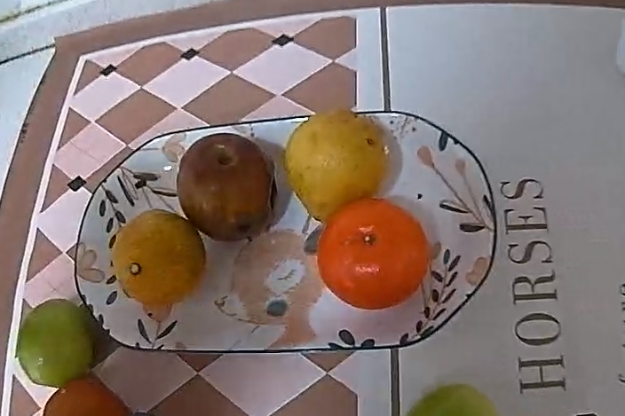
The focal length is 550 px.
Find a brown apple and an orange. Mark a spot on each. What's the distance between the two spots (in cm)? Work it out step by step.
Brown apple: pixel (225, 187), depth ≈ 31.0 cm
Orange: pixel (373, 252), depth ≈ 29.1 cm
Gap across the image ≈ 9.4 cm
Depth gap = 31.0 − 29.1 = 1.9 cm
Distance = √(gap across the image² + depth gap²) = √(9.4² + 1.9²) = 9.6 cm
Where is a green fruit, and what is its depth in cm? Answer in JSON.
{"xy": [54, 340], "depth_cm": 30.9}
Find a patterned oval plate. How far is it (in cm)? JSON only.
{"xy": [463, 219], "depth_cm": 33.4}
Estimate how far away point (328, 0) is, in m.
0.434
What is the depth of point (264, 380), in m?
0.329
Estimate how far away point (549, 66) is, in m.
0.387
